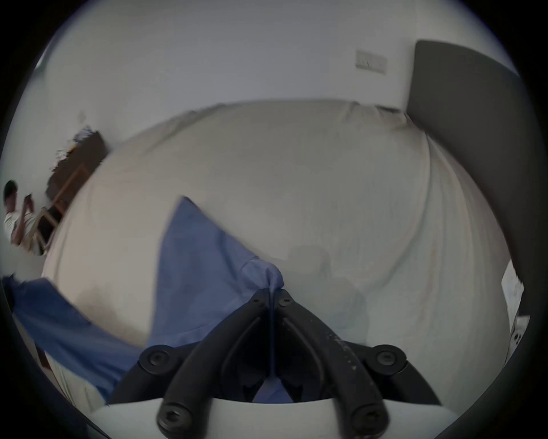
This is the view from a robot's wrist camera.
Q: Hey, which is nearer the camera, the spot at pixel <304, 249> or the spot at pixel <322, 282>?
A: spot at pixel <322, 282>
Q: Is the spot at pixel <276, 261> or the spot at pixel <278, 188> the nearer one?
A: spot at pixel <276, 261>
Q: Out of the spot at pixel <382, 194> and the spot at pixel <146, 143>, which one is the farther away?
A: spot at pixel <146, 143>
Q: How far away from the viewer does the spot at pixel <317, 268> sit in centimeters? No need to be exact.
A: 20
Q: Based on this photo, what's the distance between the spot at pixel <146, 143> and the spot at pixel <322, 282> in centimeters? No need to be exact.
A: 107
